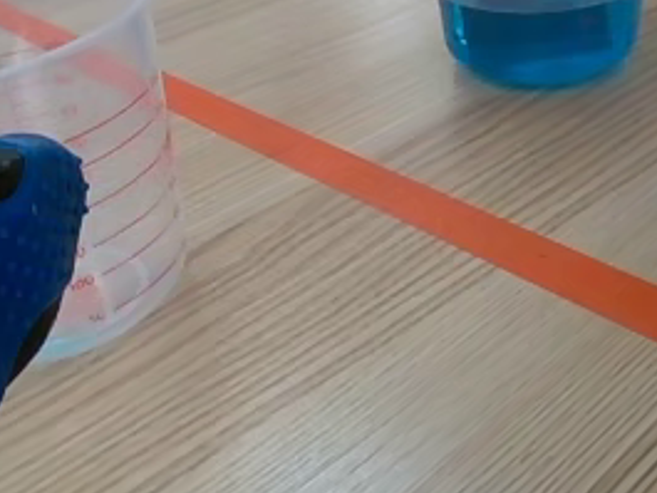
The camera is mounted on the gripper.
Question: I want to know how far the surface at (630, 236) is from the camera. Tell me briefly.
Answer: The distance from the camera to the surface at (630, 236) is 27.7 cm.

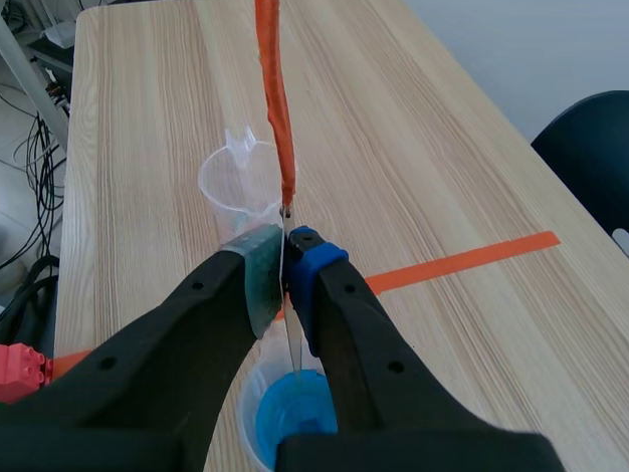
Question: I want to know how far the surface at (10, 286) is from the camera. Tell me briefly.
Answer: The distance from the camera to the surface at (10, 286) is 111.4 cm.

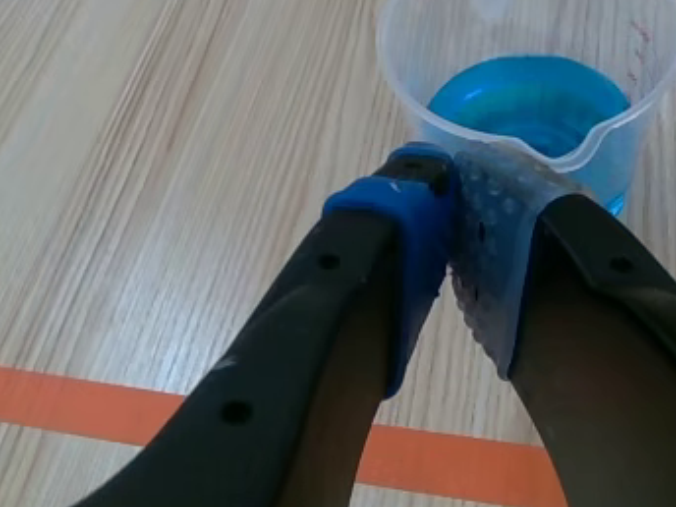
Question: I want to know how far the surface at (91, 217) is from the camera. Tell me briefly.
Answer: The distance from the camera to the surface at (91, 217) is 33.7 cm.

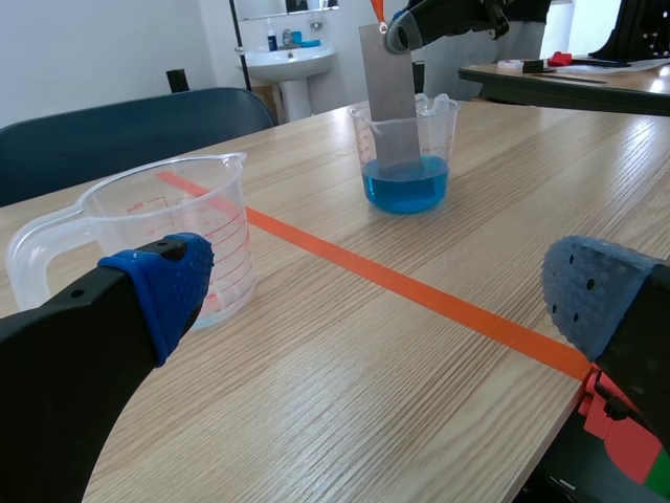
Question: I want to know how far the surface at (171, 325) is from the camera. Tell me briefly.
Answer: The distance from the camera to the surface at (171, 325) is 9.3 cm.

